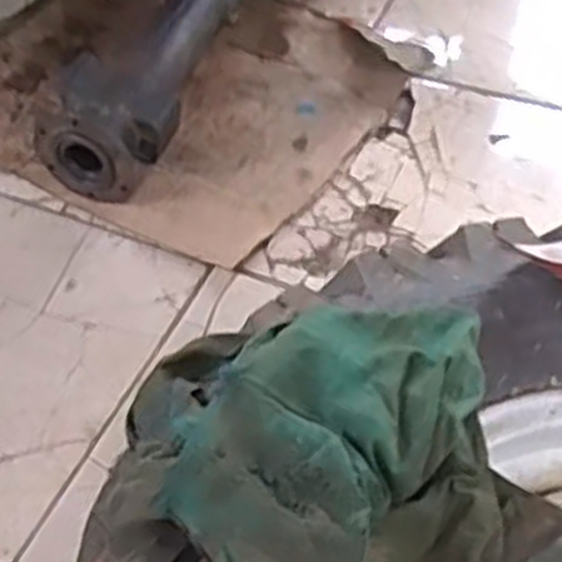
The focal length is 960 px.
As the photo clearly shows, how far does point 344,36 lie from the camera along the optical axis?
4.355 feet

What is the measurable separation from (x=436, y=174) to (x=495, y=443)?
0.499m

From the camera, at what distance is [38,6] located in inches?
53.58

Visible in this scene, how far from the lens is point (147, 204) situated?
110.1 centimetres

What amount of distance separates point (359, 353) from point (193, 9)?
0.702m

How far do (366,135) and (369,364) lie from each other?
2.015ft

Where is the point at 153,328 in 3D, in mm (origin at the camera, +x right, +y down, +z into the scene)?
(-133, 50, 994)

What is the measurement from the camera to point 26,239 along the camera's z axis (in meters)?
1.076

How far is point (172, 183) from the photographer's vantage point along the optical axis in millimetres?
1117

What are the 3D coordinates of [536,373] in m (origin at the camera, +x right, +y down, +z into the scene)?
(0.192, 0.070, 0.721)

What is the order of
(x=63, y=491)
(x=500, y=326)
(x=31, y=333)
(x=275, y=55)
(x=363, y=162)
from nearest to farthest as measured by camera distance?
1. (x=500, y=326)
2. (x=63, y=491)
3. (x=31, y=333)
4. (x=363, y=162)
5. (x=275, y=55)

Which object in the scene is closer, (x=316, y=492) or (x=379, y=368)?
(x=316, y=492)

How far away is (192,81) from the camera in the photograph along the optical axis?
4.044ft

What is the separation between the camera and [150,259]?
41.73 inches

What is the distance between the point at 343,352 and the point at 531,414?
179 mm

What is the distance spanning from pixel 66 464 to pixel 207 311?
0.226m

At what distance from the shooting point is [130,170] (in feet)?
3.591

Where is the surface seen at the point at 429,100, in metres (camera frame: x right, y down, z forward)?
(0.191, -0.230, 1.254)

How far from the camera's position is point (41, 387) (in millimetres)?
940

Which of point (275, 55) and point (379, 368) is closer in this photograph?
point (379, 368)

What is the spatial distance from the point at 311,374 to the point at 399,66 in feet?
2.505

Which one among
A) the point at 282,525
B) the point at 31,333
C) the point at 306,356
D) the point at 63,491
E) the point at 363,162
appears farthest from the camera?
the point at 363,162
